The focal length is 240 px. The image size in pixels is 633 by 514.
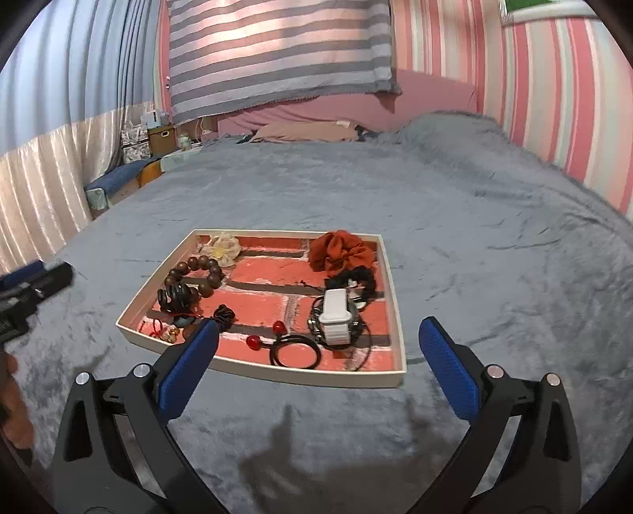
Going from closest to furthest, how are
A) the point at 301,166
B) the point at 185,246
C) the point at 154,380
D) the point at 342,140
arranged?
the point at 154,380 → the point at 185,246 → the point at 301,166 → the point at 342,140

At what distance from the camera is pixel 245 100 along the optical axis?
1.478 metres

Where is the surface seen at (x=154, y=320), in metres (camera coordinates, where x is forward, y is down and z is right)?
(0.272, 0.093, -0.221)

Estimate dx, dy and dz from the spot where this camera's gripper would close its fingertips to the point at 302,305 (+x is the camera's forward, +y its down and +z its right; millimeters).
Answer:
(176, 32, -19)

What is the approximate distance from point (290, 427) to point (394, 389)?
106 millimetres

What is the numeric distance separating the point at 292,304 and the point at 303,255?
0.358 feet

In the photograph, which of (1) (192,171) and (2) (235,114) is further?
(2) (235,114)

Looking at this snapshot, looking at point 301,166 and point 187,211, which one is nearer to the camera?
point 187,211

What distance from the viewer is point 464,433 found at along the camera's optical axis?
14.9 centimetres

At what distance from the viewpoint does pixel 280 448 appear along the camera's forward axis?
15.6cm

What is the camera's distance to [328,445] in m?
0.160

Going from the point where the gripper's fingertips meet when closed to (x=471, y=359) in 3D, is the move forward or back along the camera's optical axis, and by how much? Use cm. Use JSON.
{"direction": "back", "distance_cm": 5.9}

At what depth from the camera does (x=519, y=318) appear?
0.247m

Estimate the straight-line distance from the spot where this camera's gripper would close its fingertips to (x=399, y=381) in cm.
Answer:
13.5

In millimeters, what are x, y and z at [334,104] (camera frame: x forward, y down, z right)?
(1485, -1030, 129)

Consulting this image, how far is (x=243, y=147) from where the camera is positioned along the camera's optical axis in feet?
3.941

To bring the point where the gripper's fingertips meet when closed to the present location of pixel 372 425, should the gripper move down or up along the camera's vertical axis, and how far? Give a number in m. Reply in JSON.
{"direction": "down", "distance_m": 0.120}

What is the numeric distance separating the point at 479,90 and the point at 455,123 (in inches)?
24.62

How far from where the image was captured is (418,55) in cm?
128.7

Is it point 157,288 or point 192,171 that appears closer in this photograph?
point 157,288

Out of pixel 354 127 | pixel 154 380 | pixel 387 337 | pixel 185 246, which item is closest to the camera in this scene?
pixel 154 380

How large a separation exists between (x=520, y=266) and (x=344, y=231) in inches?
13.09

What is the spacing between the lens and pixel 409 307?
11.81 inches

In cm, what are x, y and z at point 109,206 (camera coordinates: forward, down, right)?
(120.9, -31.0, -142.2)

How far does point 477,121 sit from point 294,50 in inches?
51.82

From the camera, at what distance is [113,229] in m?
0.500

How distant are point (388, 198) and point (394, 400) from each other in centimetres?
50.2
